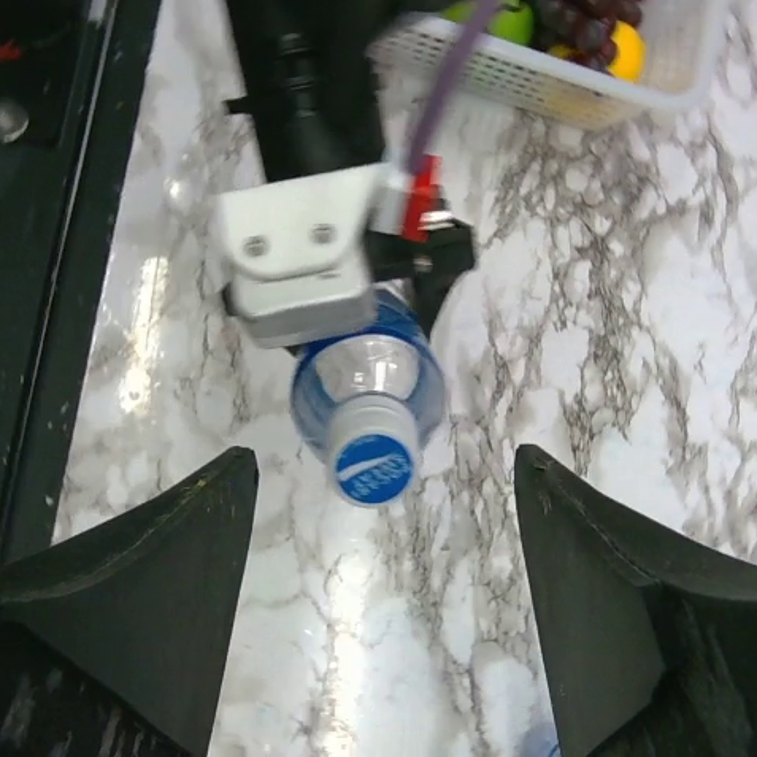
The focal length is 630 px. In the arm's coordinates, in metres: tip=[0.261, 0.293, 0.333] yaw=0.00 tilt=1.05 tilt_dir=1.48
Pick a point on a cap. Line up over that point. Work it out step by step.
Cap: pixel (375, 432)
Going straight down, the gripper lands at: (365, 468)
Error right in the picture: about 0.002 m
Error up in the picture: about 0.011 m
Picture right, in the arm's axes = (cos(yaw), sin(yaw)) = (cos(0.00), sin(0.00)) = (1.000, 0.000)
Picture up, in the arm's axes = (-sin(yaw), cos(yaw)) = (0.000, 1.000)
Move = error right * picture right + error up * picture up = 0.002 * (1.000, 0.000) + 0.011 * (0.000, 1.000) = (0.002, 0.011) m
Target = tip + move = (0.261, 0.293) + (0.002, 0.011) = (0.263, 0.304) m
Distance to move = sqrt(0.002^2 + 0.011^2) = 0.011 m
Already lined up (within 0.02 m)? 0.011 < 0.02, so yes
